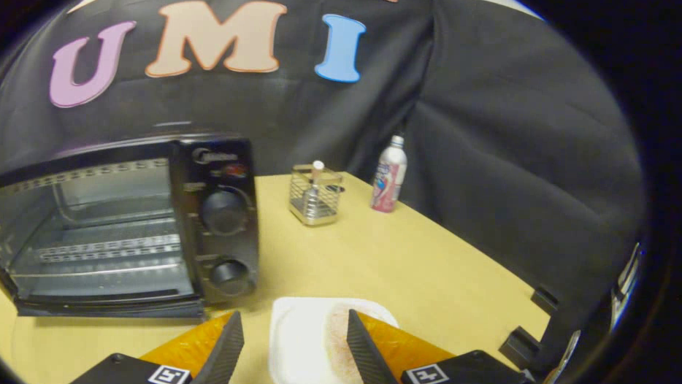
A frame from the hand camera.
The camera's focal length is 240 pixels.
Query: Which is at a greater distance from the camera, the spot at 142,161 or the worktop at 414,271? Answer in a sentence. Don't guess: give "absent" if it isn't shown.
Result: Checking the spot at 142,161 against the worktop at 414,271, the farther from the camera turns out to be the worktop at 414,271.
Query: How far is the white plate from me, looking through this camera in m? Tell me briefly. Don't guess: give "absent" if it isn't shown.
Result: The camera depth at the white plate is 0.175 m.
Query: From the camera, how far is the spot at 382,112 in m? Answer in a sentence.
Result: From where the picture was taken, the spot at 382,112 is about 0.838 m away.
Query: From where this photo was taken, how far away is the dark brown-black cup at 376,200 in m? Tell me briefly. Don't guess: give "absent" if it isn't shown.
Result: absent
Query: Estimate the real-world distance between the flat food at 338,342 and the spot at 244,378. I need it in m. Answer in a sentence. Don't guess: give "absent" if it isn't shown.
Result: The distance from the flat food at 338,342 to the spot at 244,378 is 0.103 m.
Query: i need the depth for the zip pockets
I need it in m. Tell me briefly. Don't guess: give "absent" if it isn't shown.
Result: absent
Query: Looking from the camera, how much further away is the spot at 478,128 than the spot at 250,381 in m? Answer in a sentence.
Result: The spot at 478,128 is more remote from the camera than the spot at 250,381 by 0.589 m.
